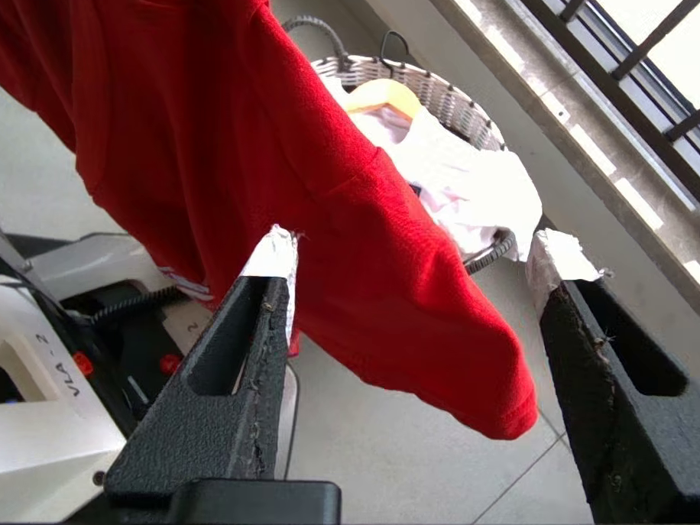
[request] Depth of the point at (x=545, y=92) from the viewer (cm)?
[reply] approx. 80.6 centimetres
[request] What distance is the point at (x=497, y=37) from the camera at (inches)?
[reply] approx. 32.3 inches
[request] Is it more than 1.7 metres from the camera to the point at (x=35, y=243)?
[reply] no
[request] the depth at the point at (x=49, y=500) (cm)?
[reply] approx. 36.8 centimetres
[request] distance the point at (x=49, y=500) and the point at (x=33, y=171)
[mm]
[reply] approx. 873 millimetres
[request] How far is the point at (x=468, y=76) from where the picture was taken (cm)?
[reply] approx. 90.3 centimetres
